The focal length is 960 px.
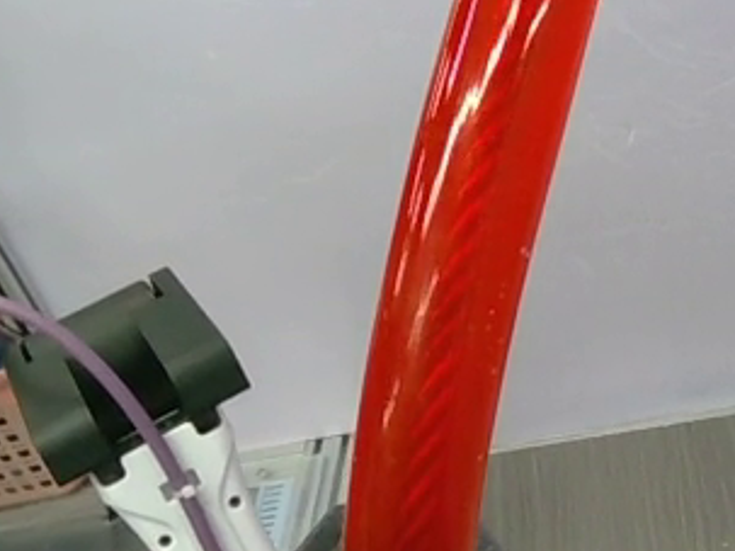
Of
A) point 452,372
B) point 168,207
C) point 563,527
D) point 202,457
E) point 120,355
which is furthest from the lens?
point 168,207

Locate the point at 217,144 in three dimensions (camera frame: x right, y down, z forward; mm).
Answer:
(-129, -111, 856)

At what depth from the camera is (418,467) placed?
0.084m

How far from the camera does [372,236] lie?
88.2 cm

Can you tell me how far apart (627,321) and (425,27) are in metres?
0.325

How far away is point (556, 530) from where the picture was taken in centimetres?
79.1

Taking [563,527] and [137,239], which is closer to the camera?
[563,527]

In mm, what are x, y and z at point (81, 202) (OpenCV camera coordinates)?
(-262, -64, 905)

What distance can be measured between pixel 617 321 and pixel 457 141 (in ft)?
2.747

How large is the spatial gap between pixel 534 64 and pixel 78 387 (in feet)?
1.244

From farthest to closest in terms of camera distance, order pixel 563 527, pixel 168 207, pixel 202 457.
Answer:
1. pixel 168 207
2. pixel 563 527
3. pixel 202 457

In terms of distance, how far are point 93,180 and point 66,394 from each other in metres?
0.508

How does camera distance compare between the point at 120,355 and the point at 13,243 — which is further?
the point at 13,243

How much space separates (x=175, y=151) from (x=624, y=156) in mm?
387

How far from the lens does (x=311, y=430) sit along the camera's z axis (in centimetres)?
100.6

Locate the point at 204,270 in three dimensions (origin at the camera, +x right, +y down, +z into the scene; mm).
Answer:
(-154, -2, 924)

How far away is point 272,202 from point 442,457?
31.64 inches

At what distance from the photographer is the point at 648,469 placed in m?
0.820

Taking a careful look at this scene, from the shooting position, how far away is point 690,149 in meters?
0.799

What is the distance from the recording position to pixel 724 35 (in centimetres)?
75.1

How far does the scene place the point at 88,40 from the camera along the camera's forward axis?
32.49 inches

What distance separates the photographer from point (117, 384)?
423mm

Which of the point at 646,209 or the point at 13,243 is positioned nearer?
the point at 646,209
